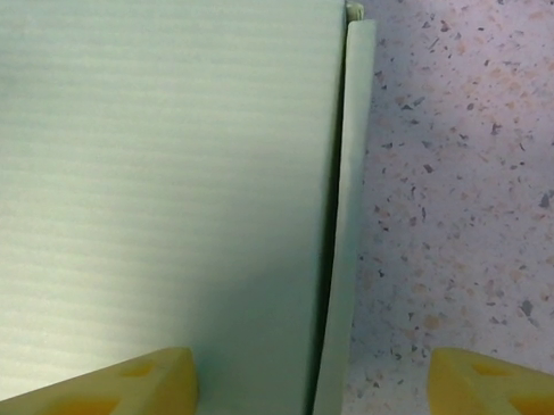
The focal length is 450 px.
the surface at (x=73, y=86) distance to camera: 11.1 cm
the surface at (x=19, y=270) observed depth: 10.8 cm
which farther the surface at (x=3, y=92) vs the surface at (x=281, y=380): The surface at (x=3, y=92)
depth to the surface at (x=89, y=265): 10.5 cm
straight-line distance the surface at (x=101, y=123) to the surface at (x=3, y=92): 2.8 cm
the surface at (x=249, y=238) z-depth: 9.9 cm
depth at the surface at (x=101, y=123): 10.9 cm
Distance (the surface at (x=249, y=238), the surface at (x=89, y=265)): 3.8 cm
